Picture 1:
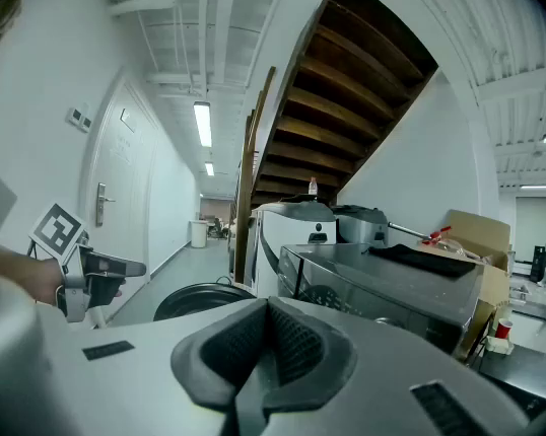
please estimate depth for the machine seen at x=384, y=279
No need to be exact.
Roughly 263 mm
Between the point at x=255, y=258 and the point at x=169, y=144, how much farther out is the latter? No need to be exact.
Roughly 1043 mm
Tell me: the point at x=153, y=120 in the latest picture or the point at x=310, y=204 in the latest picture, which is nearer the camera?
The point at x=310, y=204 in the latest picture
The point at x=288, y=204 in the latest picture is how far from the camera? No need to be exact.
Roughly 974 mm
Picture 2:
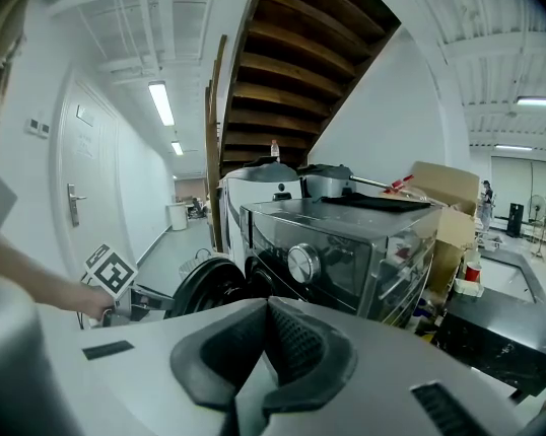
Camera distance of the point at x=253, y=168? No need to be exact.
Roughly 965 mm
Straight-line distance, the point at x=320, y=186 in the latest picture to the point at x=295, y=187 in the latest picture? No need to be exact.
Roughly 368 mm
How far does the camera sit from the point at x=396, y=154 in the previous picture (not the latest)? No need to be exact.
Roughly 1296 mm
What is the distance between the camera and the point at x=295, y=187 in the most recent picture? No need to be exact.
Roughly 1086 mm
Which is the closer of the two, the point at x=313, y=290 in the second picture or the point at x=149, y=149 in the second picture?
The point at x=313, y=290 in the second picture
